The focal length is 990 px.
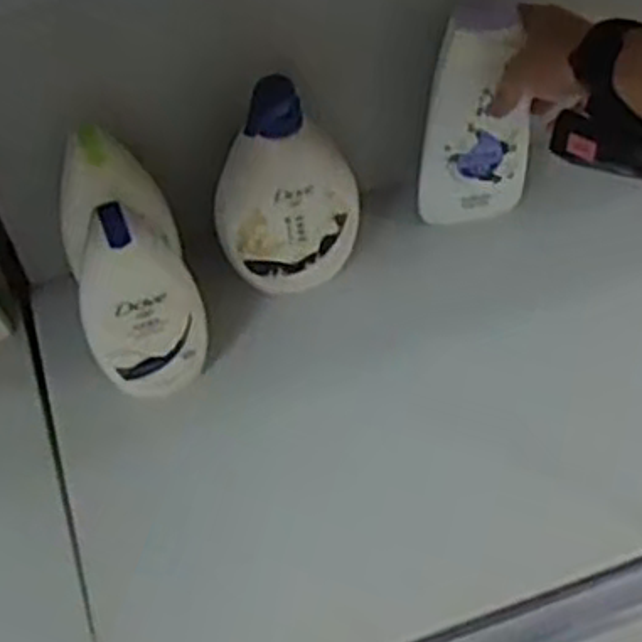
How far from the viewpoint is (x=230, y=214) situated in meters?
0.764

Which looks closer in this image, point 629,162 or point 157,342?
point 629,162

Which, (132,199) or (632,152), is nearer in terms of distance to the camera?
(632,152)

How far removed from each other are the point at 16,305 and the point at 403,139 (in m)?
0.375

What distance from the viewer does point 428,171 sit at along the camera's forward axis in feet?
2.658

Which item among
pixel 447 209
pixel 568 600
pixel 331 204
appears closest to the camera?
pixel 568 600

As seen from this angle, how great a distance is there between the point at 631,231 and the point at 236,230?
0.342m

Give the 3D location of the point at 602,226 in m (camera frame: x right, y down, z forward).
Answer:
(0.244, -0.082, 0.853)

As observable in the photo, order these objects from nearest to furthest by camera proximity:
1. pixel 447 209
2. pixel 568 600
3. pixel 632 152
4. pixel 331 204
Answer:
pixel 632 152, pixel 568 600, pixel 331 204, pixel 447 209

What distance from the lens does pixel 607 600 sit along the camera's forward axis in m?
0.688

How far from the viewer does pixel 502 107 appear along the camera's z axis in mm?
732

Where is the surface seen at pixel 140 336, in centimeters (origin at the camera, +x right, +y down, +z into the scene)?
(-12.9, 1.1, 71.4)

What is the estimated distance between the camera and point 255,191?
0.740 m

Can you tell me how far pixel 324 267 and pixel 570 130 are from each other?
248 mm

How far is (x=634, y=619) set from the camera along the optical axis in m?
0.708

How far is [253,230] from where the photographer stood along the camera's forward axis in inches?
30.05

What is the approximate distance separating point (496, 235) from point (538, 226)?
0.038m

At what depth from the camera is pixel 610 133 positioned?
61.7 cm

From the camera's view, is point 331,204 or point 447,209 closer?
point 331,204

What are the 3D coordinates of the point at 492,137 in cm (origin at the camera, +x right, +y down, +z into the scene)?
(13.6, -14.6, 78.1)

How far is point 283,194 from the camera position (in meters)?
0.733

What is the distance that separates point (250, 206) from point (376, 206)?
0.568 ft

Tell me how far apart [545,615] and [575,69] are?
36.4 cm
